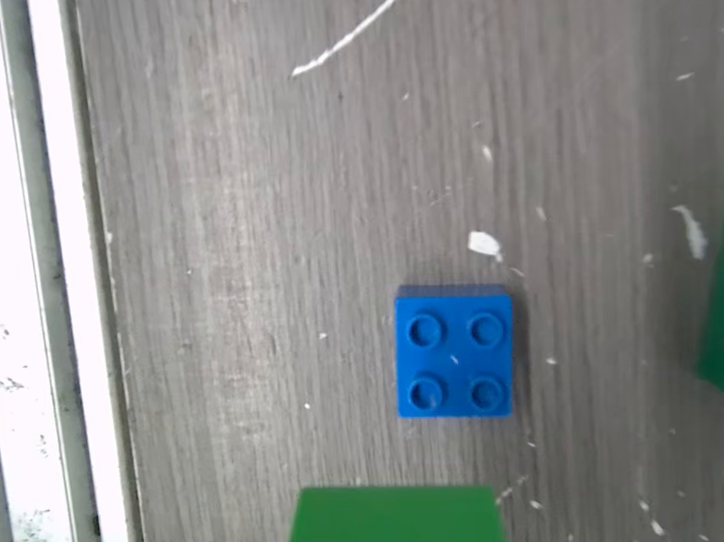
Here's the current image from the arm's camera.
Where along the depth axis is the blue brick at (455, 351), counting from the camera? It's roughly 15.3 centimeters from the lens.
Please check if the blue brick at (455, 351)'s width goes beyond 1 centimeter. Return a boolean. True
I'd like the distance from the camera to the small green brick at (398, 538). That's 7.7 centimeters.
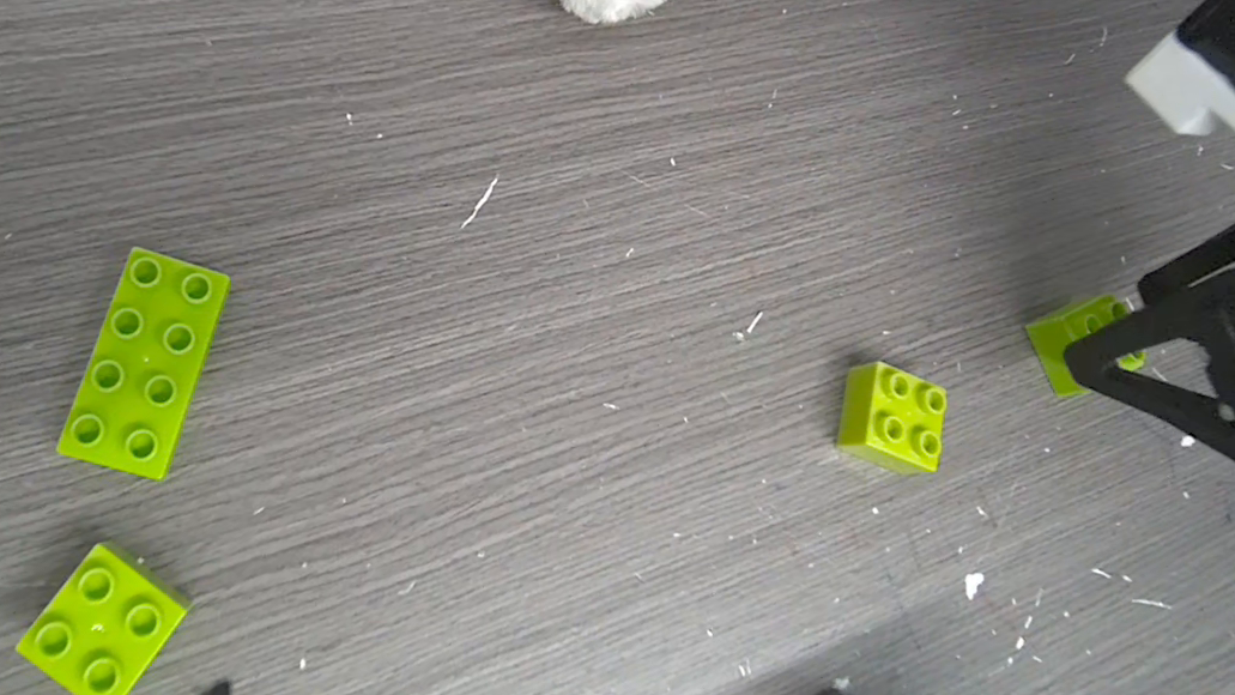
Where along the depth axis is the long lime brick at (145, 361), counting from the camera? It's roughly 25.1 centimeters from the lens.
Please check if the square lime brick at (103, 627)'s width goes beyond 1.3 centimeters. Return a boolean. True
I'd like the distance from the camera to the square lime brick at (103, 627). That's 22.4 centimeters.
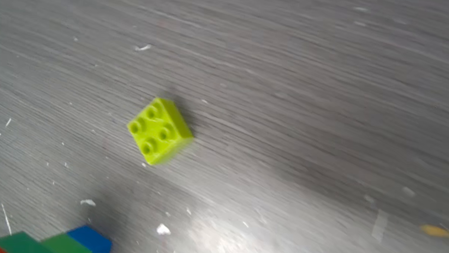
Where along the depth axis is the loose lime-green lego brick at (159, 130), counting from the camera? It's roughly 17.2 centimeters from the lens.
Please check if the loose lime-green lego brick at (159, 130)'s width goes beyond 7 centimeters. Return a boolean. False
